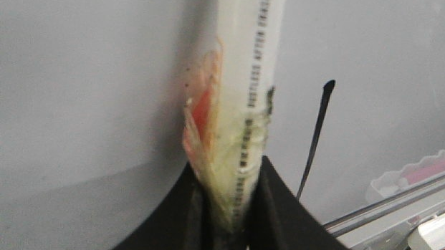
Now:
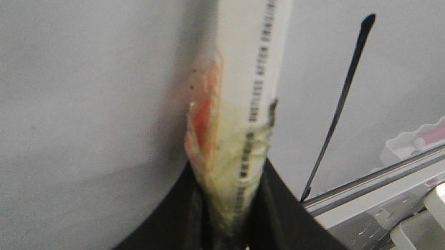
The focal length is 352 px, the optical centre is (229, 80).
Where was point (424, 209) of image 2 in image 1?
[409, 249]
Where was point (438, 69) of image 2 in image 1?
[398, 119]
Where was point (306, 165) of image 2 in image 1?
hidden
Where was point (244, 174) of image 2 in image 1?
moved
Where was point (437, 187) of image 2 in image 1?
[419, 226]
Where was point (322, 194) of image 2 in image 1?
hidden
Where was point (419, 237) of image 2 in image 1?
out of view
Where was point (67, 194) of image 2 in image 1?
[71, 233]
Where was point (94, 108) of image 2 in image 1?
[101, 159]
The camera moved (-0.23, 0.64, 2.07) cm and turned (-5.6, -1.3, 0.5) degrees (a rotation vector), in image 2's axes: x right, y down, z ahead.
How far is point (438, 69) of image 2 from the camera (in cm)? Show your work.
In image 1: (398, 119)
Lens distortion: small
With the camera's turn undone = (398, 119) rotated by (5.6, 1.3, -0.5) degrees = (407, 83)
Disparity in x = 407 - 438 = -31 px
Pixels from centre = 407 - 229 = 178 px
Depth = (focal length × move right - pixels from centre × move ahead) / disparity = (352 × (-0.23) - 178 × 2.07) / (-31) = (-80.96 - 368.46) / (-31) = -449.42 / (-31) = 14.5 cm
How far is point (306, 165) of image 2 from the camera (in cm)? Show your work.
In image 1: hidden, so can't triangulate
Depth ≈ 16.5 cm
